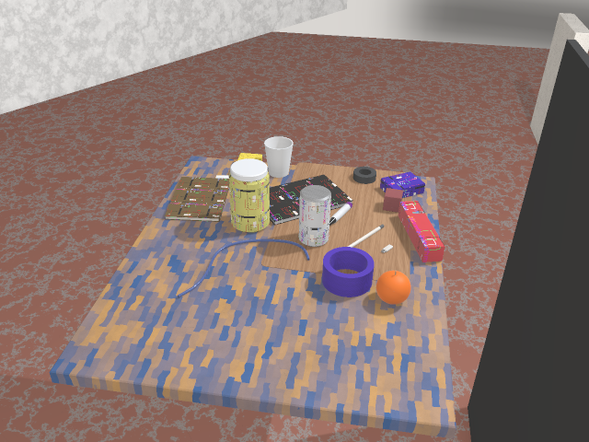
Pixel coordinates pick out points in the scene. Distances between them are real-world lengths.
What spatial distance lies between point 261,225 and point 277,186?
0.187m

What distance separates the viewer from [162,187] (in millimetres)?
3218

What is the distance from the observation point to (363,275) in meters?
1.133

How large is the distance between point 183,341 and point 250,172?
0.394m

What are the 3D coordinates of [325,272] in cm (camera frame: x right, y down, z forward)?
(6.0, 10.0, 115.8)

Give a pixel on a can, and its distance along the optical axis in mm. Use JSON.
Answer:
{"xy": [314, 215], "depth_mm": 1241}

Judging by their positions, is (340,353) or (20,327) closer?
(340,353)

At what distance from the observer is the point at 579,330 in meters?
1.085

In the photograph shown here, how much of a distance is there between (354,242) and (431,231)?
165mm

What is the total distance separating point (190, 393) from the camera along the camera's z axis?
96.1 centimetres

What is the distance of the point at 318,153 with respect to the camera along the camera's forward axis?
3586 millimetres

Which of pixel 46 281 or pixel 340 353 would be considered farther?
pixel 46 281

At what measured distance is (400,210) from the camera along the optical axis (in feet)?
4.512

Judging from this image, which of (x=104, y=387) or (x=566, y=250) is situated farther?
(x=566, y=250)

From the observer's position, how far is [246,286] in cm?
117.6

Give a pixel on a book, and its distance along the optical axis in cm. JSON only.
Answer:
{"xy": [198, 199], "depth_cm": 143.0}

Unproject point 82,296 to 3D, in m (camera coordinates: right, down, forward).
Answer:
(-0.883, 0.312, 2.469)

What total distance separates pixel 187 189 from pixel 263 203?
0.864 ft

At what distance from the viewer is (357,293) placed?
115.1 cm
